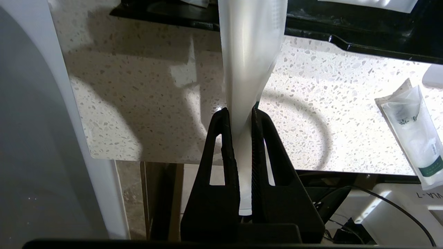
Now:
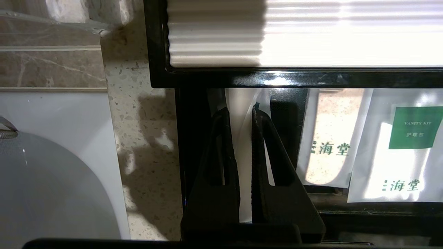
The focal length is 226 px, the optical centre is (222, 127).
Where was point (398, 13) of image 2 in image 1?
out of view
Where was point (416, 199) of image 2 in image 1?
[385, 5]
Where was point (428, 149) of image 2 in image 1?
out of view
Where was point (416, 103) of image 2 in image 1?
out of view
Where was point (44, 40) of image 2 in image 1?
out of view
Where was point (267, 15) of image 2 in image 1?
out of view
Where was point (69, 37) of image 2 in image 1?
out of view
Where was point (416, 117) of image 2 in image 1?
out of view
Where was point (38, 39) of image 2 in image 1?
out of view
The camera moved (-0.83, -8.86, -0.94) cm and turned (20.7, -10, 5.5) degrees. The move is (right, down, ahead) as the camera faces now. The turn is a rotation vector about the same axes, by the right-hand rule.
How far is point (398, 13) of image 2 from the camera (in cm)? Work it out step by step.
Match in image 1: out of view, so can't triangulate
Depth by eye ≈ 9.6 cm
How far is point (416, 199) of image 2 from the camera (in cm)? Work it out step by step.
Match in image 1: (385, 5)
Lens distortion: small
Without the rotation = (385, 5) rotated by (-20.7, 10, -5.5) degrees = (416, 71)
Shift in y = 71 − 199 = -128 px
Pixels from centre = 71 − 127 = -56 px
Depth = (focal length × move down − pixels from centre × move ahead) / shift = (226 × (-8.86) − (-56) × (-0.94)) / (-128) = (-2002.36 − 52.64) / (-128) = -2055 / (-128) = 16.1 cm
